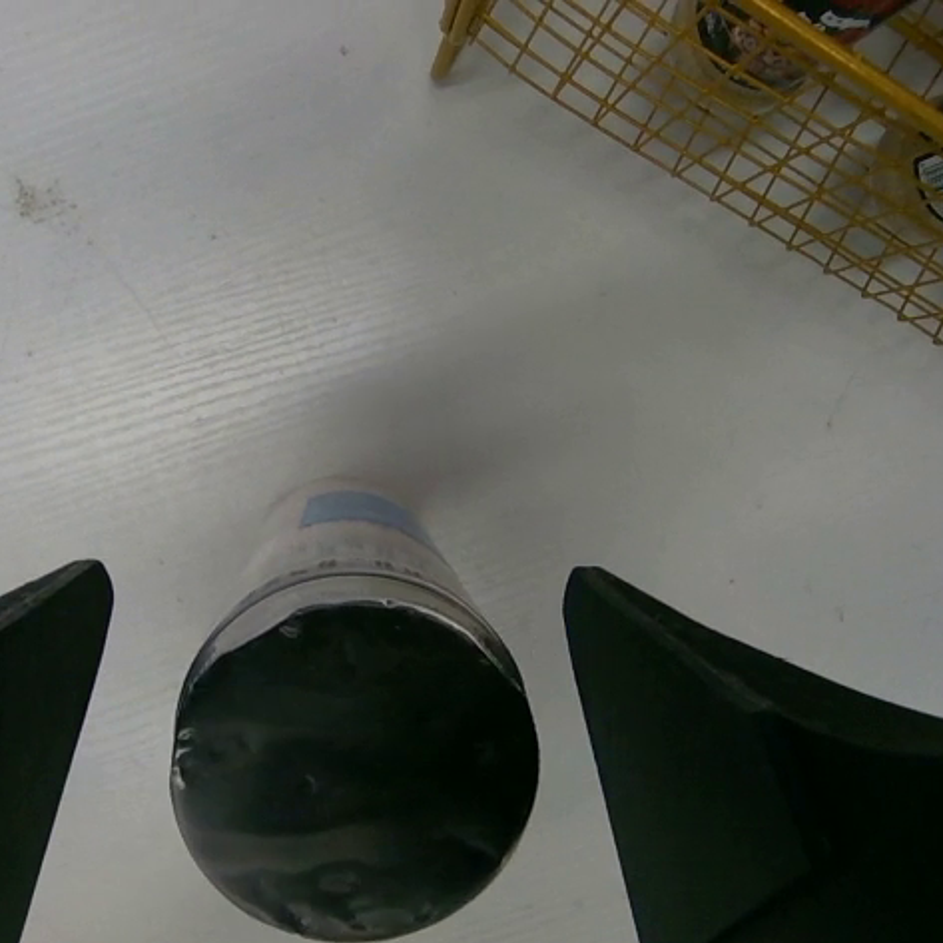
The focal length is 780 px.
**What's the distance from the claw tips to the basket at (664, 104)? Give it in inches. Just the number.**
7.4

